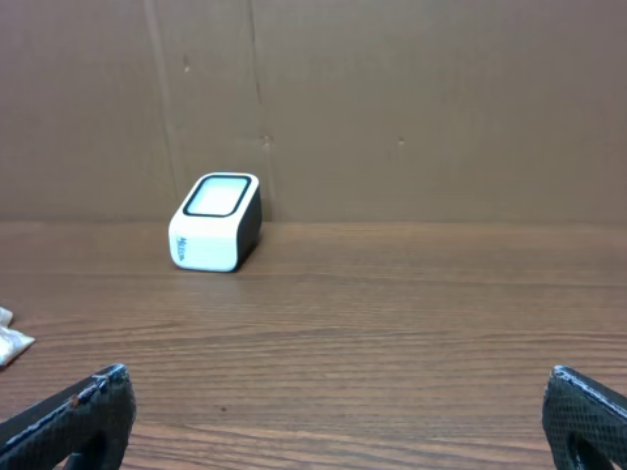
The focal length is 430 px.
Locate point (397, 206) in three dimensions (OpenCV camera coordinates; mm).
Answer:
(127, -42, 628)

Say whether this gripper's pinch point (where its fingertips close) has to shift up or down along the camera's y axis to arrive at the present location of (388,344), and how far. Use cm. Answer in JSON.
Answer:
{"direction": "down", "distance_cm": 6.5}

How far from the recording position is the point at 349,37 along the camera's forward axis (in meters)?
0.544

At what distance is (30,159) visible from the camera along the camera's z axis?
0.690 meters

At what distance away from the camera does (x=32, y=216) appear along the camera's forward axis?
0.734 m

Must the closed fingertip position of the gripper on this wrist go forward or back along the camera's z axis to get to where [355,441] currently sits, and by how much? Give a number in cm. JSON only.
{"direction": "forward", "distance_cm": 19.8}

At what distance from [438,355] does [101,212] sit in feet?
1.929

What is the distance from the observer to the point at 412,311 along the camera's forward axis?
427 millimetres

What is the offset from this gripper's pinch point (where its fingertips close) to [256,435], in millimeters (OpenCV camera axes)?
(-45, 109, 211)

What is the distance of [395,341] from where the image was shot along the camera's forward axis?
0.386 m

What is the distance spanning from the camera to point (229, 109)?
606mm

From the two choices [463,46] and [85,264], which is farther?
[85,264]

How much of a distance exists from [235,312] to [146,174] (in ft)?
1.090

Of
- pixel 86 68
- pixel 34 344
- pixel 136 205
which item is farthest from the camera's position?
pixel 136 205

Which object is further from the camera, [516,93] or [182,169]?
[182,169]

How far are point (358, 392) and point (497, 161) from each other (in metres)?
0.401

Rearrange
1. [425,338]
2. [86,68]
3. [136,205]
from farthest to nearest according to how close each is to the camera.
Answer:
1. [136,205]
2. [86,68]
3. [425,338]

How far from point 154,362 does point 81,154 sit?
43.1 cm

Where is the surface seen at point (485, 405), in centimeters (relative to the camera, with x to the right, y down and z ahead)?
(13.0, 12.8, 31.1)

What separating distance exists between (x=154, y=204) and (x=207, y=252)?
223 mm

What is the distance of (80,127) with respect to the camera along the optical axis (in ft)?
2.142

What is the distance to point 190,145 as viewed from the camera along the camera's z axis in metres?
0.637

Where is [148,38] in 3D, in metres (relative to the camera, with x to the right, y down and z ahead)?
(-0.223, -0.267, 0.583)

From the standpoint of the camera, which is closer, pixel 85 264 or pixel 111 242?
pixel 85 264

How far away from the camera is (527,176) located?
58.1 centimetres

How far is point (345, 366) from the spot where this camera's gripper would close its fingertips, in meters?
0.280

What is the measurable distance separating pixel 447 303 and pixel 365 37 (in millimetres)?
351
